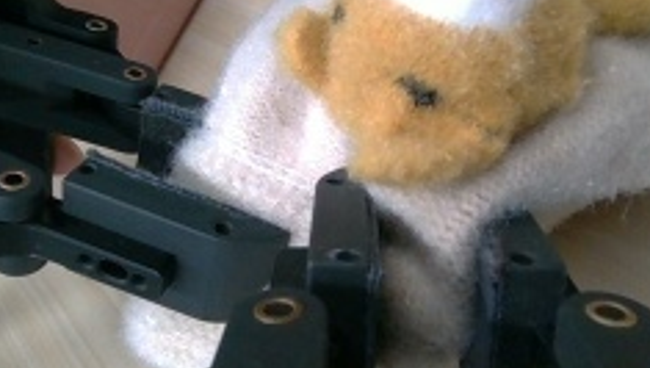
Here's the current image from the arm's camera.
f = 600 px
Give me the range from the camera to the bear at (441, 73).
approximately 8.1cm
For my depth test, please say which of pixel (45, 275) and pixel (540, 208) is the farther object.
pixel (45, 275)
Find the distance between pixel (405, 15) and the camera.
approximately 8.3cm
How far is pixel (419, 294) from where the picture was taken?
approximately 8.6cm
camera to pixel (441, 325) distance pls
approximately 8.6cm
